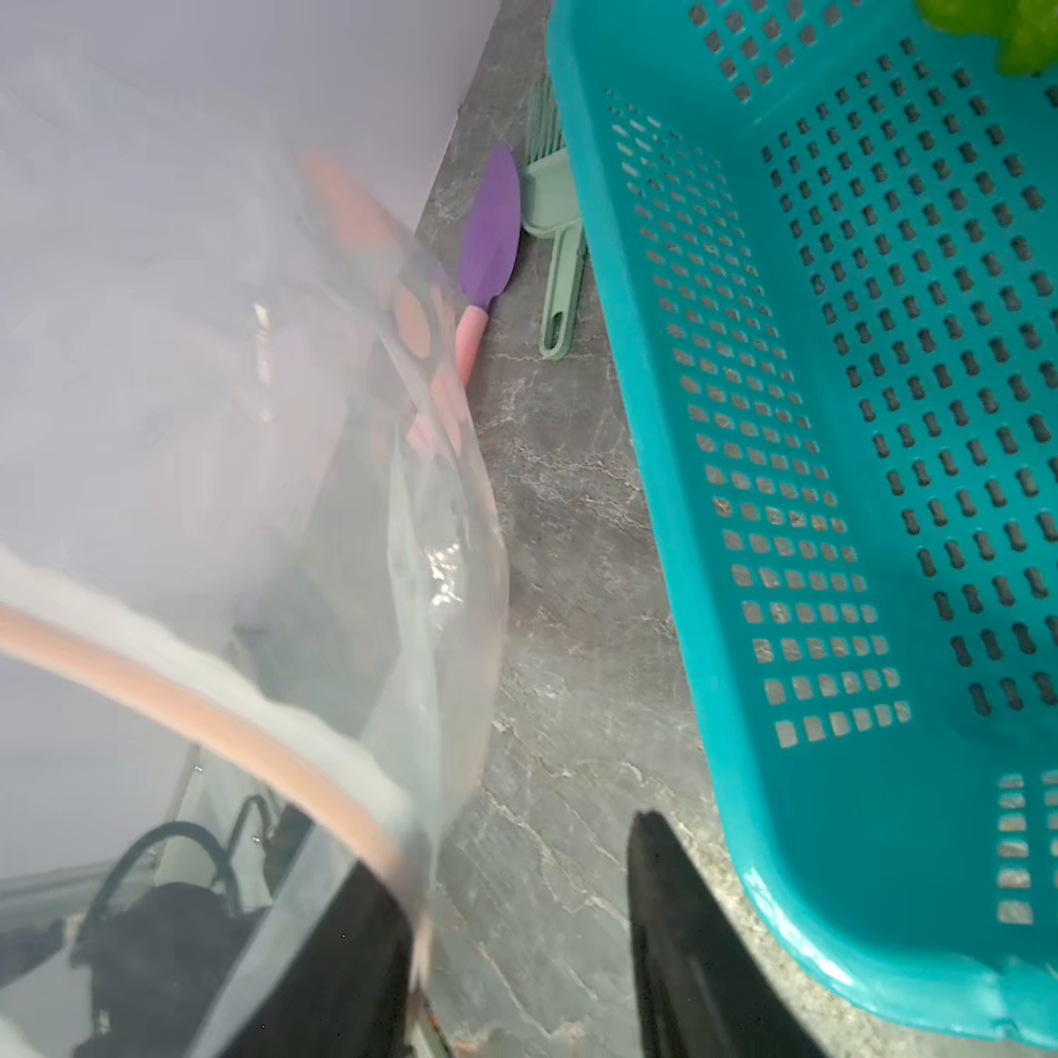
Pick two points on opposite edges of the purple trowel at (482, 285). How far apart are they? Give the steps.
Physical size ≈ 16.4 cm
Edge pixels: (464, 382), (509, 146)
Size in the image = √((509 − 464)² + (382 − 146)²) = 240 px
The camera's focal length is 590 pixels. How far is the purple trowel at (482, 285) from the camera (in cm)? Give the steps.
Depth = focal length × physical size / size in the image = 590 × 16.4 / 240 = 40.3 cm
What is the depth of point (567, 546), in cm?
34.1
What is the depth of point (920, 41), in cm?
24.6
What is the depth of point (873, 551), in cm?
22.5
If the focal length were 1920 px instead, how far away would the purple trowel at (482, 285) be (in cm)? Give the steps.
Depth = focal length × physical size / size in the image = 1920 × 16.4 / 240 = 131.2 cm
